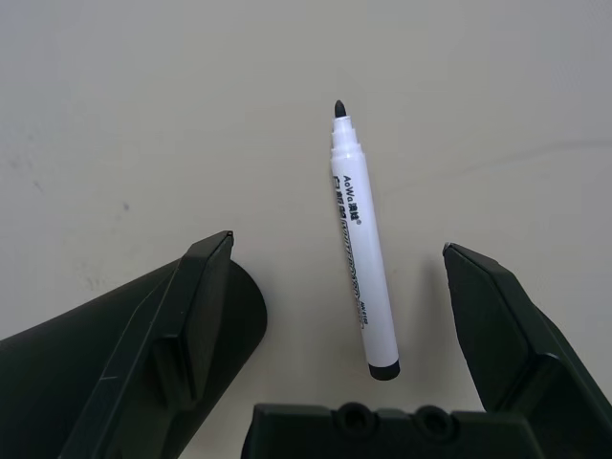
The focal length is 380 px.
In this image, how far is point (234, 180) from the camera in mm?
178

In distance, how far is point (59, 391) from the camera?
96mm

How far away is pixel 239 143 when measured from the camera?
172 mm

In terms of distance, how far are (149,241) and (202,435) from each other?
5.22 inches

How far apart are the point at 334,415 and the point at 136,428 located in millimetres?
36

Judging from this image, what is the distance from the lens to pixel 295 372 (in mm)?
200

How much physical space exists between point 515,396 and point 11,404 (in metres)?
0.12

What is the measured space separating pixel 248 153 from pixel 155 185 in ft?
0.19

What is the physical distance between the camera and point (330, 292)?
6.99 inches

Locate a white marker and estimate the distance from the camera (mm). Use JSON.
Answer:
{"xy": [363, 278], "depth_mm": 157}

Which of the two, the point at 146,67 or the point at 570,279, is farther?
the point at 146,67

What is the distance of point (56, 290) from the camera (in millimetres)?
252

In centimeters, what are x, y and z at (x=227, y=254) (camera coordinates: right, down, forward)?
(-2.5, 0.7, 12.0)

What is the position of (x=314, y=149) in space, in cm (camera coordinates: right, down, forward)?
(0.3, -3.6, 16.0)

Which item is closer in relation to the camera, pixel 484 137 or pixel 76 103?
pixel 484 137

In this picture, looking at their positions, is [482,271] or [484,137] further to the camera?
[484,137]

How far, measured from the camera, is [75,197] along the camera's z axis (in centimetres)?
22.0

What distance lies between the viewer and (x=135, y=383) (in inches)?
2.63
